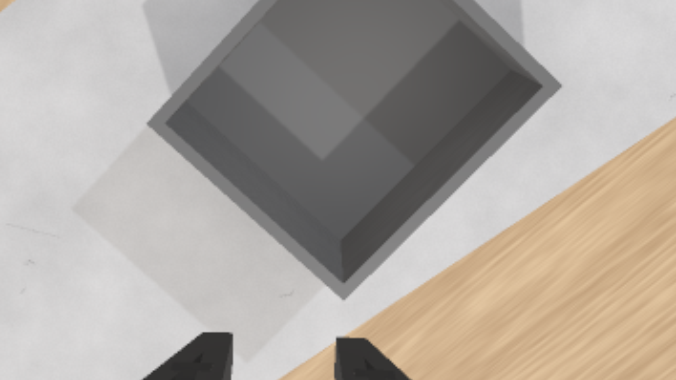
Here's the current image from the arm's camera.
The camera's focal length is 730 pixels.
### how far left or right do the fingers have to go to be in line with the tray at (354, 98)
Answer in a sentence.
The lateral shift required before the jaws line up with the tray is 26 mm to the right.

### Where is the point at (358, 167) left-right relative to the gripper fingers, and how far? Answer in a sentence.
Seen from the wrist camera, the point at (358, 167) is offset from the fingertips by 28 mm to the right.

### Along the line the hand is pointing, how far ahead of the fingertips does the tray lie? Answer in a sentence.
To be level with the tray, the gripper must still advance 216 mm.

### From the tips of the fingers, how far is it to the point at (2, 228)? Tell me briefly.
The point at (2, 228) sits 269 mm from the gripper's fingertips.

